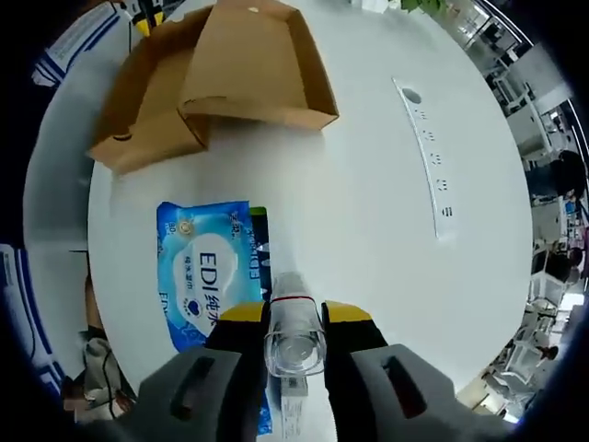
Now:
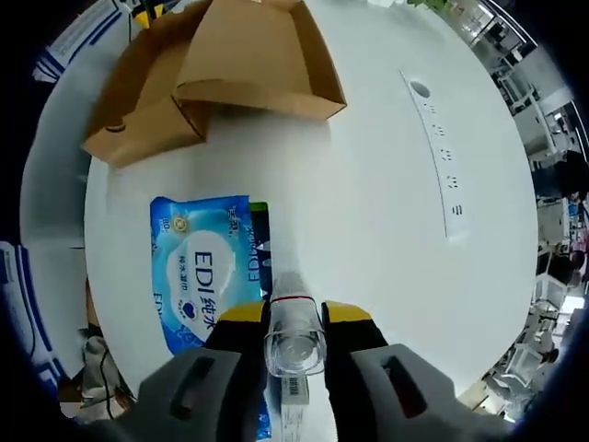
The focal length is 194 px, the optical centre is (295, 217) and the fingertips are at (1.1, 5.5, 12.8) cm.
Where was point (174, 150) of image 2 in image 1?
[177, 157]
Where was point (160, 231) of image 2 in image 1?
[166, 234]
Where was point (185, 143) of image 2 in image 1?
[188, 151]
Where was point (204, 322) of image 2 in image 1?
[209, 319]
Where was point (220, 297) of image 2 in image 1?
[223, 295]
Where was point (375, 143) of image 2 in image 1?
[367, 150]
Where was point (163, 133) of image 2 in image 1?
[168, 143]
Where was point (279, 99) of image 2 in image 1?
[275, 112]
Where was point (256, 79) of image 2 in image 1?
[255, 94]
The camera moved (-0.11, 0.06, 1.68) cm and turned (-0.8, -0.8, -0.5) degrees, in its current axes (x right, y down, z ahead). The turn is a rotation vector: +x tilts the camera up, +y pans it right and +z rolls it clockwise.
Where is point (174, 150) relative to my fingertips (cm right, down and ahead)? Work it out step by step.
Match in image 1: (177, 157)
Lens distortion: too large to triangulate
Depth ≈ 19.8 cm
Right of the camera ≈ -15.1 cm
Down from the camera ≈ -8.4 cm
Offset = (right, down, depth) - fingertips = (-15.1, -8.4, 19.8) - (1.1, 5.5, 12.8) = (-16.2, -13.9, 7.0) cm
Would the fingertips close on that exact spot? no
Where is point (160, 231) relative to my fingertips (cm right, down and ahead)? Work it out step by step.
Match in image 1: (166, 234)
Lens distortion: too large to triangulate
Depth ≈ 15.4 cm
Right of the camera ≈ -12.9 cm
Down from the camera ≈ 1.4 cm
Offset = (right, down, depth) - fingertips = (-12.9, 1.4, 15.4) - (1.1, 5.5, 12.8) = (-14.0, -4.1, 2.6) cm
Would the fingertips close on that exact spot? no
